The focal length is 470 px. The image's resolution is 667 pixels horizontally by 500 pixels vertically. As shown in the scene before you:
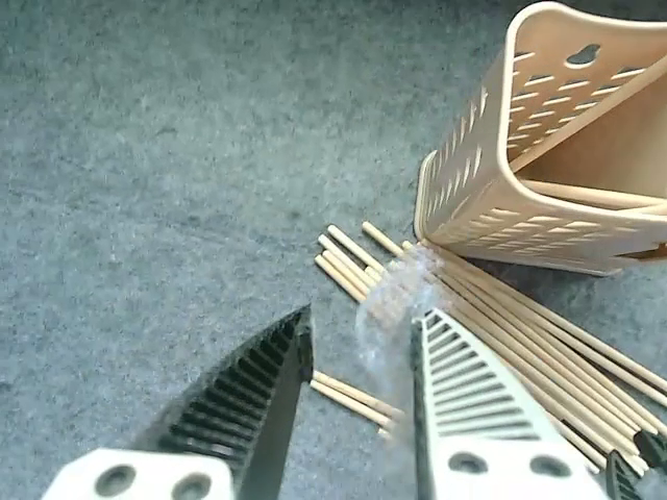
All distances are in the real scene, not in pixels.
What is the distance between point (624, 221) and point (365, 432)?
0.654 ft

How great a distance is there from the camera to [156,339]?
1.003ft

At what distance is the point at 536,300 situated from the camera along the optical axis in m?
0.310

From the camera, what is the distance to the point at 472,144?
203 mm

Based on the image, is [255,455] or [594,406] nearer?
[255,455]

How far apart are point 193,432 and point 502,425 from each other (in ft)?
0.186

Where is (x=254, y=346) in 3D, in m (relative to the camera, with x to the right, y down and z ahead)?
(-0.019, 0.023, 0.115)

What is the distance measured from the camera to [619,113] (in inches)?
9.26

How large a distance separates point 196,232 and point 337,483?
0.607ft

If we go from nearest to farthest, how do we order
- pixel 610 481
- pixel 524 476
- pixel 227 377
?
pixel 524 476 → pixel 227 377 → pixel 610 481

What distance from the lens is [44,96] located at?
327mm

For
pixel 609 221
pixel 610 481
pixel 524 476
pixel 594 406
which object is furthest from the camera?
pixel 594 406

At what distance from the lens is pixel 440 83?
0.330 meters

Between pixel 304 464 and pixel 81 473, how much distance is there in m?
0.247

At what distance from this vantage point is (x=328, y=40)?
0.335 metres

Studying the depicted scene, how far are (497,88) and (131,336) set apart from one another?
26.0 cm

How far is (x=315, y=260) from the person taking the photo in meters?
0.310

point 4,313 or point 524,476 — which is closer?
point 524,476

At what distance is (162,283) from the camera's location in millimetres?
310

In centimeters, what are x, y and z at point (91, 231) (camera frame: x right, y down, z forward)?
(-16.1, -1.3, 31.5)

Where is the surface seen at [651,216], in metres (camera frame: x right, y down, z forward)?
(0.111, -0.012, 0.164)

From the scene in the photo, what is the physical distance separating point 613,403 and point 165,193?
32.0 centimetres

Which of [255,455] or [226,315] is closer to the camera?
[255,455]
